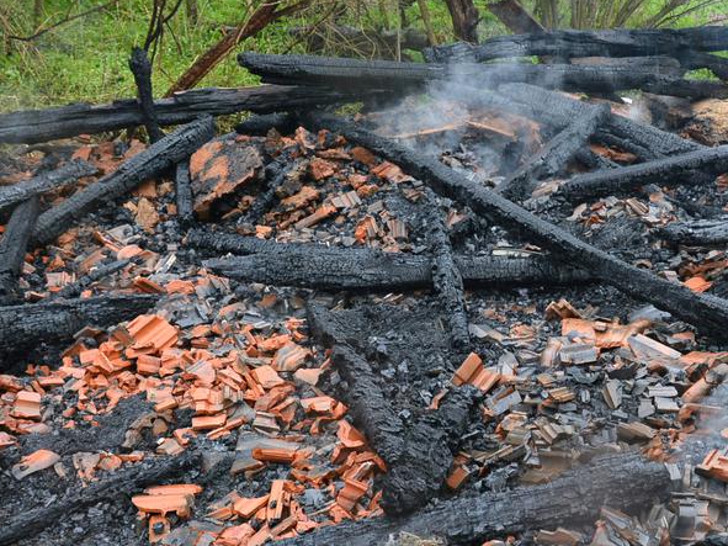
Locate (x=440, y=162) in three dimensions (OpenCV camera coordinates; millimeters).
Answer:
(503, -710, 5662)

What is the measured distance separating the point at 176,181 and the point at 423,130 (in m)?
1.67

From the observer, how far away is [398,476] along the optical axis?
10.4 feet

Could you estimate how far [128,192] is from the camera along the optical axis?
19.2 ft

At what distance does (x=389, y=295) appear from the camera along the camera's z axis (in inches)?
184

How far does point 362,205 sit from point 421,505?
8.55 feet

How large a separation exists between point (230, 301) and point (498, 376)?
1594 mm

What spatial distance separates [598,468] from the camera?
312cm

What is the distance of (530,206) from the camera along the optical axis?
521 centimetres

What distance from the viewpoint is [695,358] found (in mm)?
3808

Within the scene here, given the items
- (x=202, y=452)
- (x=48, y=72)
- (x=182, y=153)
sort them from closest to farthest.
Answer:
(x=202, y=452) < (x=182, y=153) < (x=48, y=72)

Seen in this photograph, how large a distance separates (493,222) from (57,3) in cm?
705

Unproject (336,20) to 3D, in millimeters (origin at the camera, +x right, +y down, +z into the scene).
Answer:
(-220, -2369, 8464)

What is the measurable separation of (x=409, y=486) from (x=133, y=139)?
14.2ft

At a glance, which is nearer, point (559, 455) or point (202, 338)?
point (559, 455)

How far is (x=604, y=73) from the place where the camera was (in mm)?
6470

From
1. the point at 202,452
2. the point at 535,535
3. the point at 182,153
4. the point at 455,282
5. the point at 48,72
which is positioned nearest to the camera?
the point at 535,535

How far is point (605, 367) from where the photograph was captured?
3.85 meters

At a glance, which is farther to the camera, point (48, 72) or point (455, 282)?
point (48, 72)

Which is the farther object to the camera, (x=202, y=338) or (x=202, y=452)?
(x=202, y=338)

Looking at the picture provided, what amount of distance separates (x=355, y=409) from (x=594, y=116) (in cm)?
322

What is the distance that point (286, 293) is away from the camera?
4.75 meters

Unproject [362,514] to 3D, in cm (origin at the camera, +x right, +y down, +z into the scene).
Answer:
(1, 89, 328)
